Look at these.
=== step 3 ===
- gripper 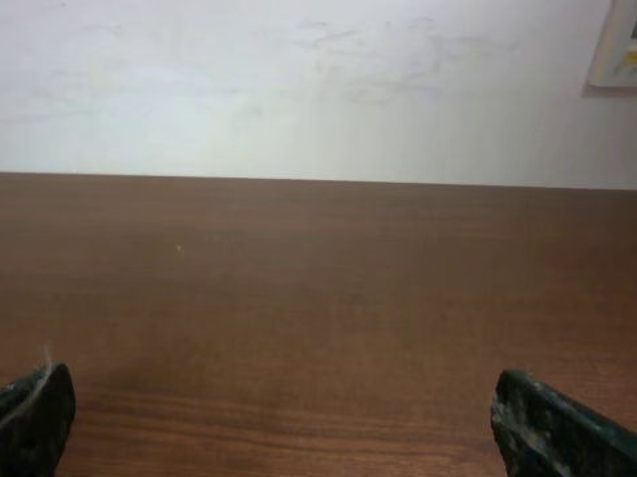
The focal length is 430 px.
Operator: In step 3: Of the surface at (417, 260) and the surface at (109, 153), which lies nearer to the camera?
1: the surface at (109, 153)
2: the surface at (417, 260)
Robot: 2
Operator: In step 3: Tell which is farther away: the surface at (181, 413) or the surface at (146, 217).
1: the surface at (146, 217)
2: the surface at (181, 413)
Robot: 1
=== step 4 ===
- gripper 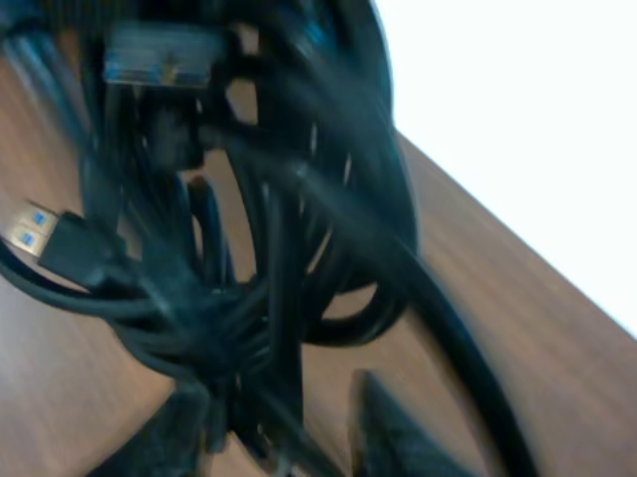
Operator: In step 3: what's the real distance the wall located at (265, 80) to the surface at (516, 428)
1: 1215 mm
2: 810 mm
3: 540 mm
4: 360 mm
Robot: 3
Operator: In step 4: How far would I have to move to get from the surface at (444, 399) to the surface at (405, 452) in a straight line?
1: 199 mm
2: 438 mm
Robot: 2
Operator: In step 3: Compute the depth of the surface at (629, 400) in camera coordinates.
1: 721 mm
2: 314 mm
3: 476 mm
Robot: 2
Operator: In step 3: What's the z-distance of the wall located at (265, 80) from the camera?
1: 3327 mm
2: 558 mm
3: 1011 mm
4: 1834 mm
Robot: 2
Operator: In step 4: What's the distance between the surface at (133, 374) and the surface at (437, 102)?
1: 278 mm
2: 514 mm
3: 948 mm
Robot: 2
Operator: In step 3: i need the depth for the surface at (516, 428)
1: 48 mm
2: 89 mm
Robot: 2
